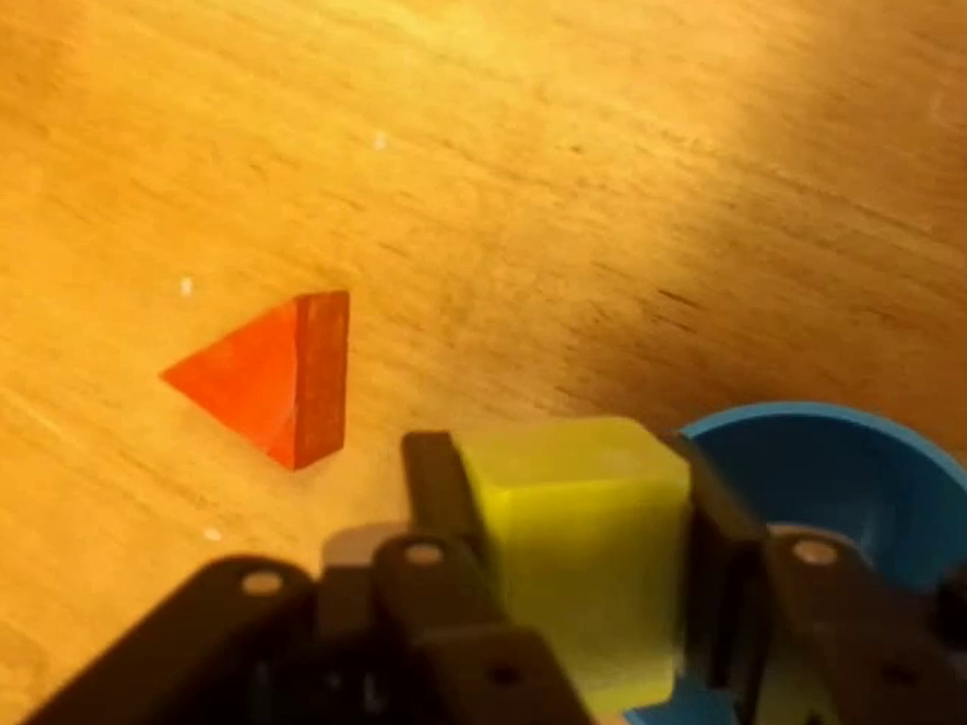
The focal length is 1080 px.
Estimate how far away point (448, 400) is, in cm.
30.7
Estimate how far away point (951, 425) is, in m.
0.263
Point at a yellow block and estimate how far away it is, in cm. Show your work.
Pixel: (587, 554)
Edge pixels: (562, 420), (641, 706)
Size in pixels = sqrt((641 - 562)**2 + (706 - 420)**2) = 297 px
Real size ~ 4.3 cm
Depth = focal length * real size / size in pixels = 1080 * 4.3 / 297 = 15.6 cm
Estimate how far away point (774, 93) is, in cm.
26.8
